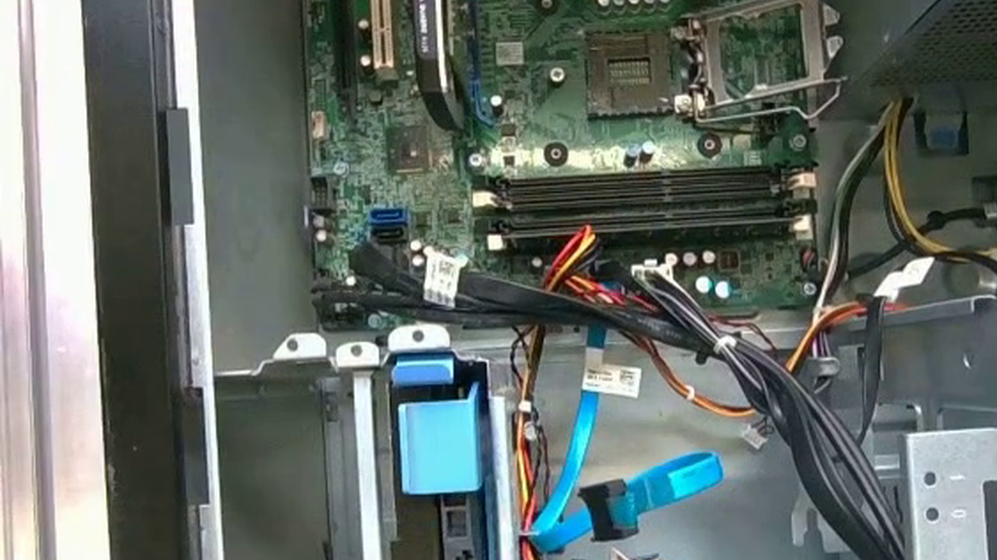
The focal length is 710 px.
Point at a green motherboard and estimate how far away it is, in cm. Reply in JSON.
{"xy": [579, 46], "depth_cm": 34.6}
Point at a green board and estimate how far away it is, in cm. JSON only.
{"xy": [533, 23], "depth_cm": 34.7}
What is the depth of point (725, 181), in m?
0.338
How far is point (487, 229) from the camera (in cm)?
33.6
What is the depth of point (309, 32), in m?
0.348
